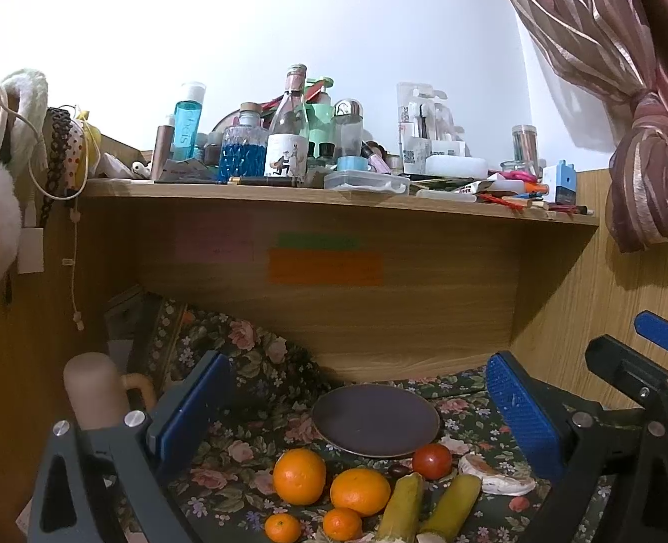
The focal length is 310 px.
Prompt: The spot at pixel (526, 135) — depth?
Response: It's roughly 19.5 inches from the lens.

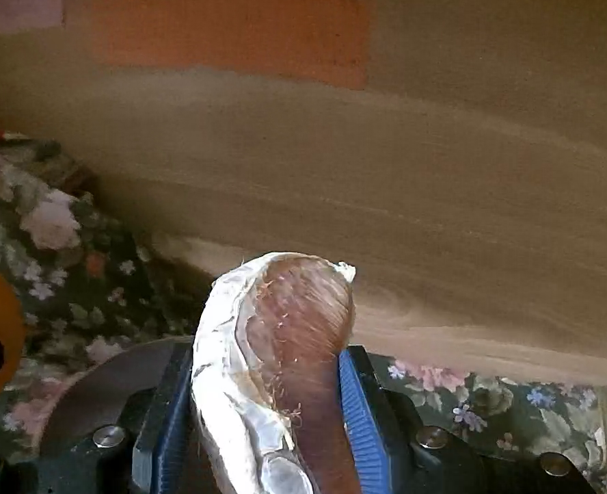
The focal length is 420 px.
Prompt: The spot at pixel (89, 295) — depth?
Response: It's roughly 10.6 inches from the lens.

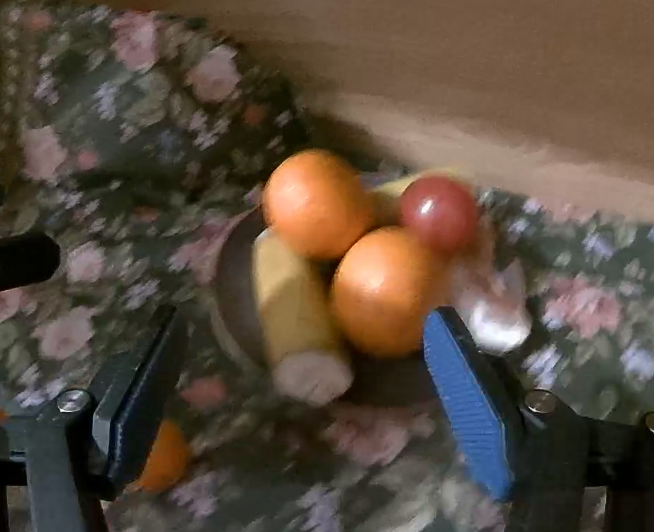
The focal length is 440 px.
Prompt: The spot at pixel (134, 247) — depth?
Response: It's roughly 11.6 inches from the lens.

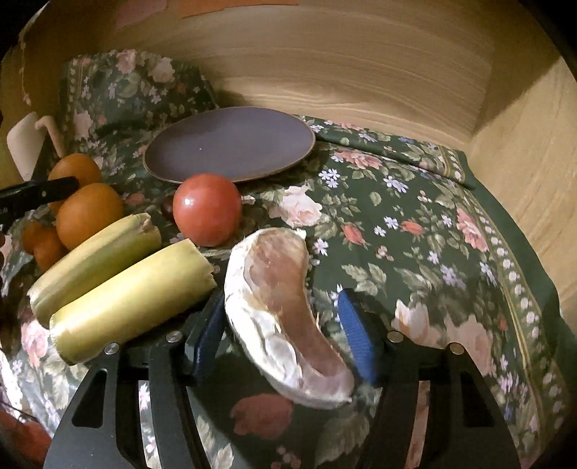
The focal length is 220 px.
Prompt: The spot at pixel (410, 281) — depth?
Response: It's roughly 4.9 inches from the lens.

